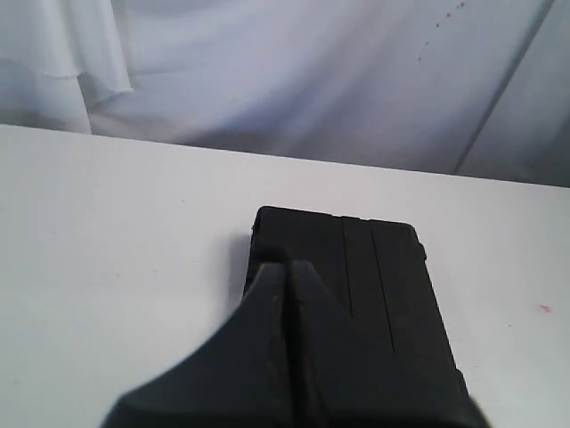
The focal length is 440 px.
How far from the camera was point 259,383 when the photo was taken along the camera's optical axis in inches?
2.39

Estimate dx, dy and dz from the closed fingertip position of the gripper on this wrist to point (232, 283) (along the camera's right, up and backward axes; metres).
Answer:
(-0.066, -0.080, -0.433)

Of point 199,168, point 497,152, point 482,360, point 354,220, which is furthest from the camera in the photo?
point 497,152

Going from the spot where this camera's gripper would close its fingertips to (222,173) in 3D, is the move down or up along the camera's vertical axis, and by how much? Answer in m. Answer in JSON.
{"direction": "up", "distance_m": 0.067}

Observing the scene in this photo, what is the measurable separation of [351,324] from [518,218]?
0.746 meters

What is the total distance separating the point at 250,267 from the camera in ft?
1.720

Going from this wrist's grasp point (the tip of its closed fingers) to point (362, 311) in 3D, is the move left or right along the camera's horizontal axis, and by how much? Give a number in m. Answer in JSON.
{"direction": "right", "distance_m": 0.082}

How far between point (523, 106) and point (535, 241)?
34.7 cm

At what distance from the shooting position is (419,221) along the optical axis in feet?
2.276

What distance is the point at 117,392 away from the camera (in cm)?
42.9

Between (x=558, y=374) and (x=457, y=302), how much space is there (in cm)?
12.9

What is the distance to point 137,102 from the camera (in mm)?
931

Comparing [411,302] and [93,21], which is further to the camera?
[93,21]

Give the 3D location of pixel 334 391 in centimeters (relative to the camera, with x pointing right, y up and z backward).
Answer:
(0.7, -2.6, -5.9)

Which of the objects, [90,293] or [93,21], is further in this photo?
[93,21]

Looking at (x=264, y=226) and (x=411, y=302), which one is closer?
(x=411, y=302)

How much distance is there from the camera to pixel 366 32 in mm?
832

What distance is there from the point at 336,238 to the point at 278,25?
1.522ft

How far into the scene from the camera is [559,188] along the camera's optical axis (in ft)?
2.687

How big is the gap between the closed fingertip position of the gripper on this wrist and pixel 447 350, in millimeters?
382

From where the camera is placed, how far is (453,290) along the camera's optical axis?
0.586 m

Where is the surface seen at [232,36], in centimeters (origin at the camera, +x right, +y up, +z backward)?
(-9.8, 30.1, -84.0)

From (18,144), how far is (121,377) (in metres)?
0.485

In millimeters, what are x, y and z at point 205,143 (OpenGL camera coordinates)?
(-171, 112, -961)

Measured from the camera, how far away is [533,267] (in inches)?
25.12

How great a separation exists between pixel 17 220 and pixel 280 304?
617 millimetres

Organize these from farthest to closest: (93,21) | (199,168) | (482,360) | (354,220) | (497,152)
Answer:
(497,152) → (93,21) → (199,168) → (354,220) → (482,360)
